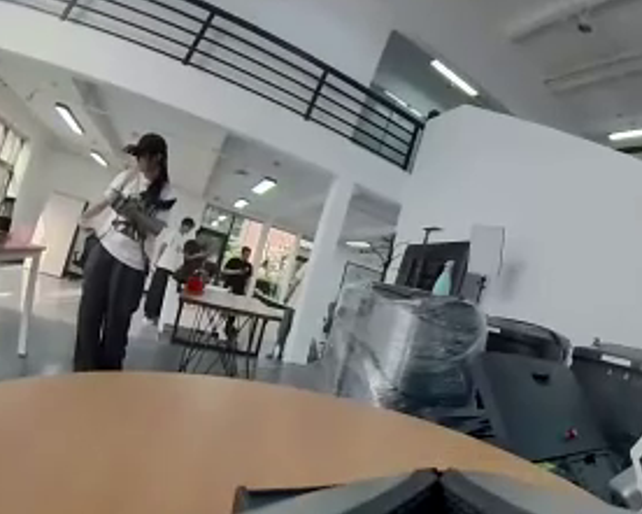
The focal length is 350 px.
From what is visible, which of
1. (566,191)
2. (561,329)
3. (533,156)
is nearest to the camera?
(561,329)

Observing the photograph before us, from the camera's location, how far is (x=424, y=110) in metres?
7.069

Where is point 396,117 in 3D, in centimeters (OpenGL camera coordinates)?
(109.9, 225.0, -544.1)

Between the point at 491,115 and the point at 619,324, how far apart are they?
2.724 metres

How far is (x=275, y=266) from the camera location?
9368 mm

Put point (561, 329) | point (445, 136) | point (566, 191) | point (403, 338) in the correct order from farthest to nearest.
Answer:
point (445, 136), point (566, 191), point (561, 329), point (403, 338)

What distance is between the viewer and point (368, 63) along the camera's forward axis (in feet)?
15.377

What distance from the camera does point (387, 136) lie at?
15.978 feet

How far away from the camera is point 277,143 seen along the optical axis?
4143 millimetres

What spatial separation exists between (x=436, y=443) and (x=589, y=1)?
6337 mm

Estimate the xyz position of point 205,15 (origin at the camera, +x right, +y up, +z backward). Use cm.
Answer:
(-142.0, 267.0, -377.1)

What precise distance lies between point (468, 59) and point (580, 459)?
626.2cm

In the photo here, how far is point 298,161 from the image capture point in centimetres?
436.3

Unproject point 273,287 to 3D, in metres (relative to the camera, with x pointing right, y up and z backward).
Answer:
(-1.227, -0.758, -9.315)

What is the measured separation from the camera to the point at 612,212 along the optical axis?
1.912 meters

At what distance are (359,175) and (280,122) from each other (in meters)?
1.140

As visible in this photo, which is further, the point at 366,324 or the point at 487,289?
the point at 487,289

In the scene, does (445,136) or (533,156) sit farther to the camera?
(445,136)

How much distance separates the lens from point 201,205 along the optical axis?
8.456 meters

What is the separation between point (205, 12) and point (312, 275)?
325.1cm

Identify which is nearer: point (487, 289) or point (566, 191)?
point (566, 191)

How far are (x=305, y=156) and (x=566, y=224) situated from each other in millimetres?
2993

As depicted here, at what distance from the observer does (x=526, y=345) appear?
1.527 m
